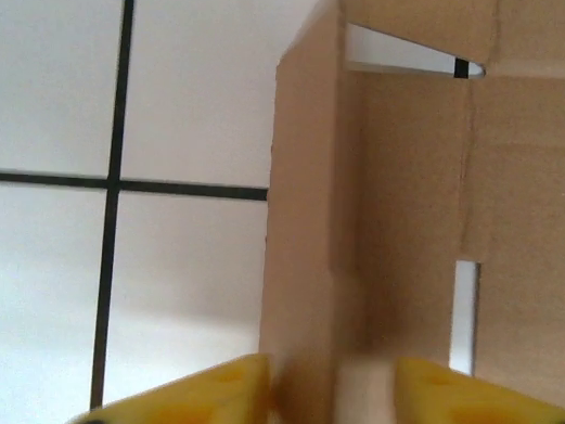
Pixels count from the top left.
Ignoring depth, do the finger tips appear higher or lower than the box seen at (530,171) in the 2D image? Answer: Lower.
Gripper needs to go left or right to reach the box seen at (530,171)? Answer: Right.
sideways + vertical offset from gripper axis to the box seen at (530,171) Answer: 5.5 cm right, then 3.2 cm up.
